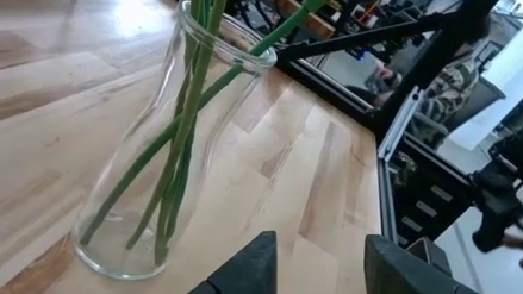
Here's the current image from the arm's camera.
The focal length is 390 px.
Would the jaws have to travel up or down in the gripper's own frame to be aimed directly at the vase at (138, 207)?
Move the gripper down.

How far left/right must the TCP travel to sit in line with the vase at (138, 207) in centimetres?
That's 9.0 cm left.

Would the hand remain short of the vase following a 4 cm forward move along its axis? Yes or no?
Yes.

